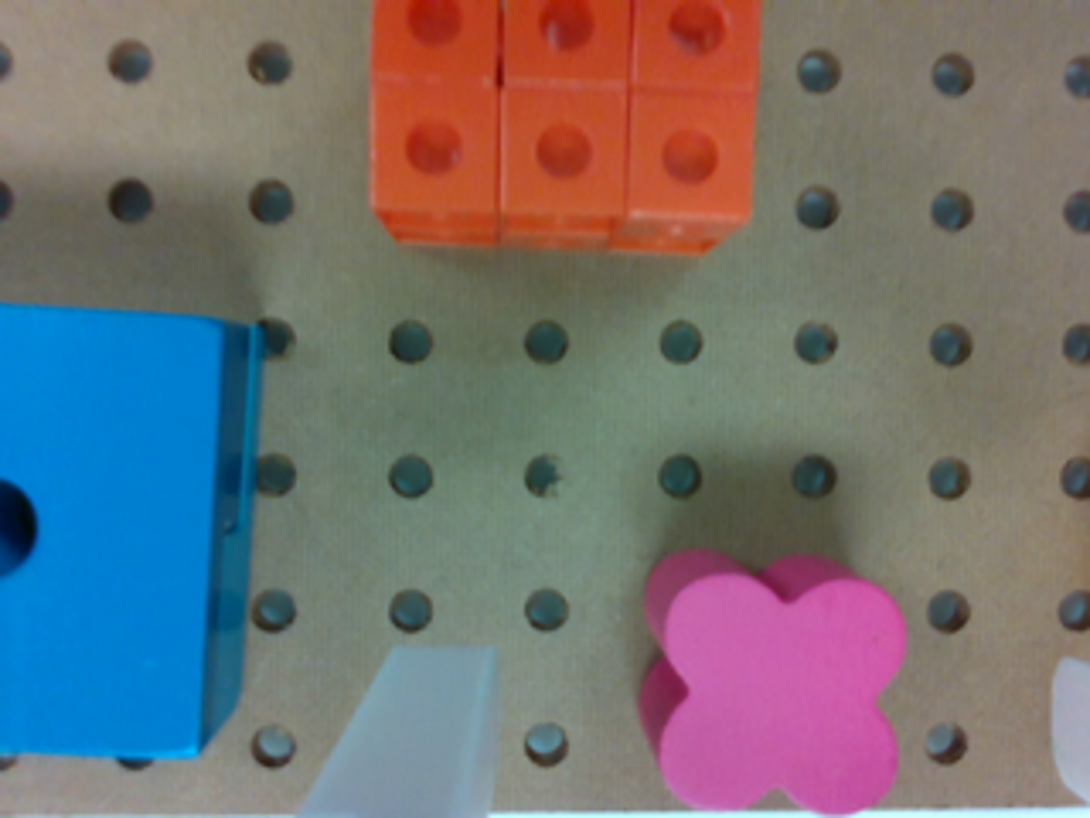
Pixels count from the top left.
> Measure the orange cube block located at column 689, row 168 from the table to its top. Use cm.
3.9 cm
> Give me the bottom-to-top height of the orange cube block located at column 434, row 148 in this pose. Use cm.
3.9 cm
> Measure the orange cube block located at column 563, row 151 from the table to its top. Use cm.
3.9 cm
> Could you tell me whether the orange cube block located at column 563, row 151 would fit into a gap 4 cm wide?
yes
